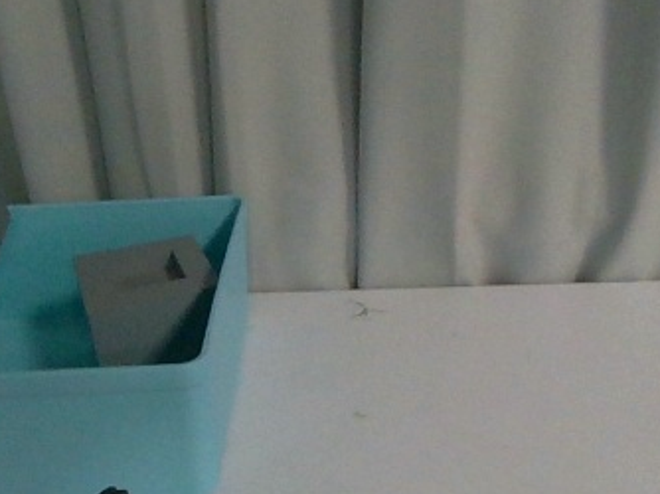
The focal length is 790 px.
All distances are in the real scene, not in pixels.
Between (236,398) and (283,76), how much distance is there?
0.24 metres

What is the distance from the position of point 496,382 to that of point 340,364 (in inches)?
4.60

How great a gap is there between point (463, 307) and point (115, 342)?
289 millimetres

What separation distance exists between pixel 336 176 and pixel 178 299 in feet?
0.61

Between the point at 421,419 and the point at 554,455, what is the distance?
0.09 m

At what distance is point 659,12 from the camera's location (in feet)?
1.89

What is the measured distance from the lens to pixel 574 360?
1.915ft

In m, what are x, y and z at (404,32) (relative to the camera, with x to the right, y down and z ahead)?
(0.053, -0.151, 0.572)

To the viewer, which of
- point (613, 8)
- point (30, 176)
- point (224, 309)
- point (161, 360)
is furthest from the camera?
point (30, 176)

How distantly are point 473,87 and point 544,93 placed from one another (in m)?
0.06

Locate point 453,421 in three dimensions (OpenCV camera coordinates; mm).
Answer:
(84, 119, 525)

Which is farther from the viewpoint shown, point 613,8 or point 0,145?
point 0,145

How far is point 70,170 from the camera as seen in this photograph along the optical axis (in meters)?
0.64

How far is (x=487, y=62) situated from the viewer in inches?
23.21

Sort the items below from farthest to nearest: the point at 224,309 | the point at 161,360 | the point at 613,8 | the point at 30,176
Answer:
1. the point at 30,176
2. the point at 613,8
3. the point at 161,360
4. the point at 224,309

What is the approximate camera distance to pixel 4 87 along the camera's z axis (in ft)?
1.96

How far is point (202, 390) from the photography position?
1.401ft

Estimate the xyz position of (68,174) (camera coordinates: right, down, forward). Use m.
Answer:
(-0.208, -0.057, 0.640)

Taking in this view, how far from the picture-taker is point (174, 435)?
0.43 metres

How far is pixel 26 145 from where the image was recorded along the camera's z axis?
0.62 m

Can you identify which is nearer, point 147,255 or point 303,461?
point 303,461

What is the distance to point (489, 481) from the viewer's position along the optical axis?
47.2 cm
